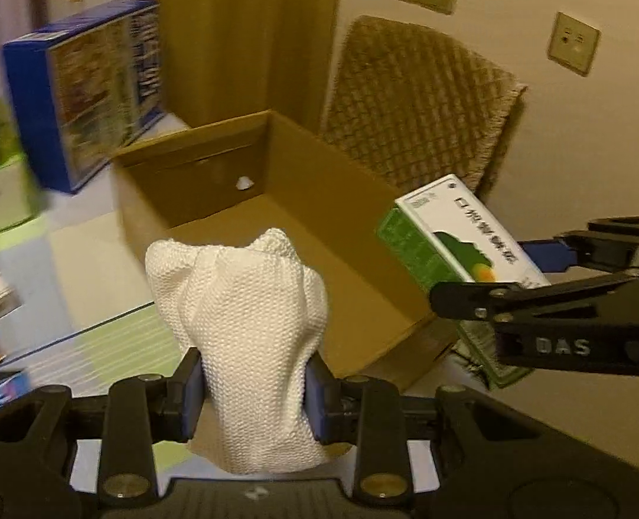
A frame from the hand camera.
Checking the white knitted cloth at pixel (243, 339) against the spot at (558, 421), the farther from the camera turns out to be the spot at (558, 421).
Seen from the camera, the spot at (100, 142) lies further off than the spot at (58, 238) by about 9 centimeters.
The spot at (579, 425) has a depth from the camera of 84 centimeters.
